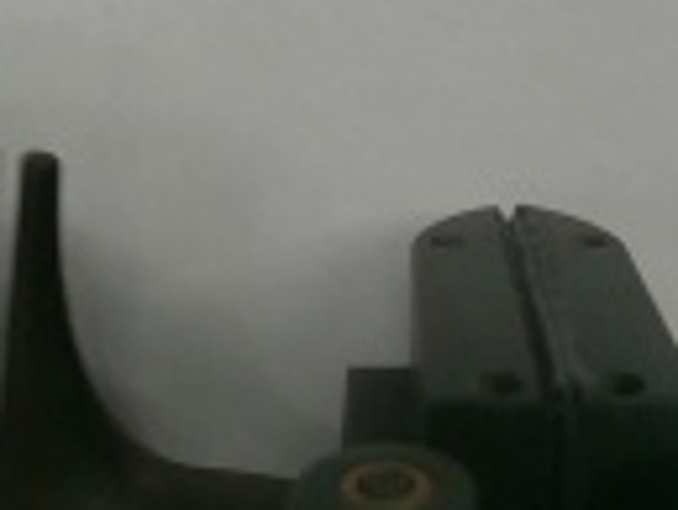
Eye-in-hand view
point column 675, row 70 distance from lens: 11.3 cm
point column 333, row 139 camera distance: 11.3 cm
distance camera to point column 165, row 318: 11.2 cm
camera depth of point column 296, row 55: 11.3 cm
point column 286, row 139 z-depth: 11.3 cm
point column 286, row 139 → point column 507, row 92 length: 2.2 cm
